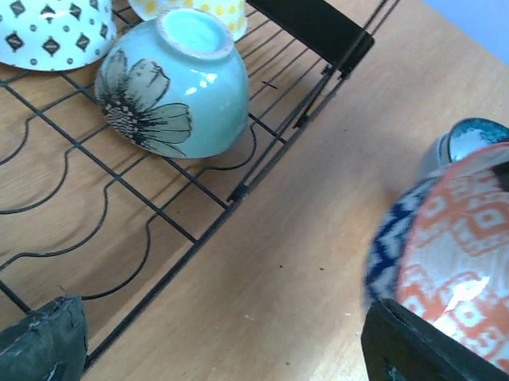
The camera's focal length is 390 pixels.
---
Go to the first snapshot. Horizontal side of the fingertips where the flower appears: left
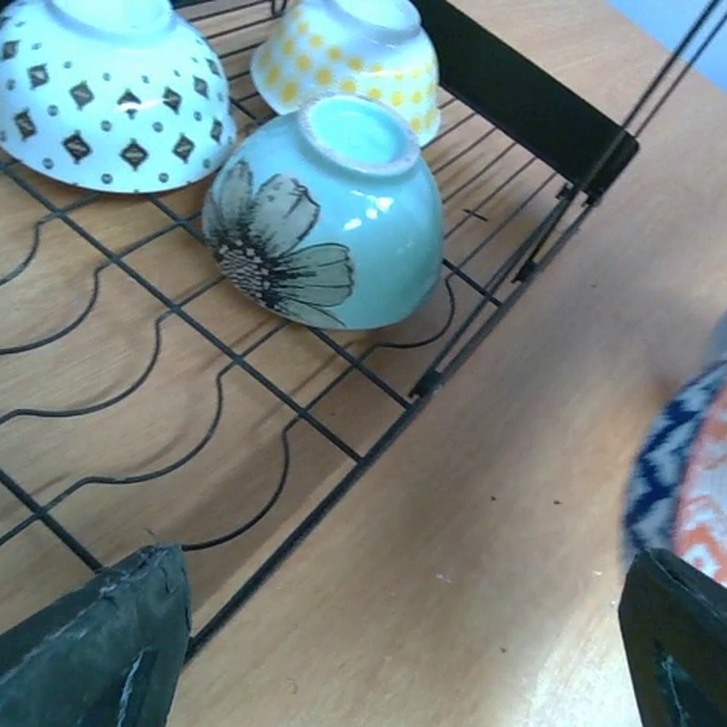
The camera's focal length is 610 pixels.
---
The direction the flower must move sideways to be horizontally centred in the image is right.
